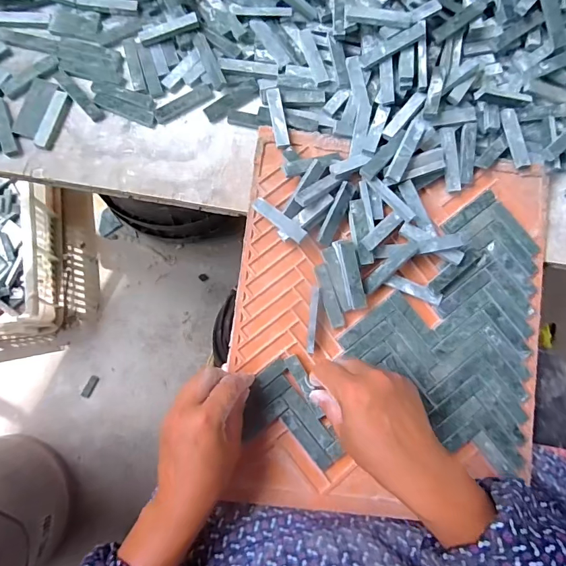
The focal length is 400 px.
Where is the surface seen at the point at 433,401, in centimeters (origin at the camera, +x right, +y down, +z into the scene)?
(14.4, 11.3, 38.6)

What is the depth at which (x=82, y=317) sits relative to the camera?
85.8cm

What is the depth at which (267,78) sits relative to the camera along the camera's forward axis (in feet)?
1.382

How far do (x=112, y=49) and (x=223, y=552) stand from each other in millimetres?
497

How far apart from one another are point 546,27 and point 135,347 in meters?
0.830

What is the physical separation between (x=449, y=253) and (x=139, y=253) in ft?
2.236

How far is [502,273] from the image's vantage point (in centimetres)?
39.4

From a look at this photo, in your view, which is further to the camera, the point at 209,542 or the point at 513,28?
the point at 513,28

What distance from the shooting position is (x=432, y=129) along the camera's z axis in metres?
0.383

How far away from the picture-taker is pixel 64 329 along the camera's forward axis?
84.8 cm

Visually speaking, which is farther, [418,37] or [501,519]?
[418,37]

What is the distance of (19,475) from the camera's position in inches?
25.87

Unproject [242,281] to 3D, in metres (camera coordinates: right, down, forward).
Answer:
(-0.039, -0.002, 0.397)

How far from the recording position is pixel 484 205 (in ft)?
1.308

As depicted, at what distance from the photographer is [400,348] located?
0.389 meters

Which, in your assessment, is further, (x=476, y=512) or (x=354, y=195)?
(x=354, y=195)

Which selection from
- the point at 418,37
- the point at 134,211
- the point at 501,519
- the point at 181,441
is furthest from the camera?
the point at 134,211

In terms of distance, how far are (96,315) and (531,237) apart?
800 millimetres

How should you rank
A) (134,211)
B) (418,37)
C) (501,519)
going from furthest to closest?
(134,211) → (418,37) → (501,519)

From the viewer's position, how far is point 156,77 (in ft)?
1.373

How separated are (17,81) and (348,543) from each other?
1.744 feet

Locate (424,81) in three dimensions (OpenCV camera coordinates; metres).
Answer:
(0.137, -0.195, 0.390)

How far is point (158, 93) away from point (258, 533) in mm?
437
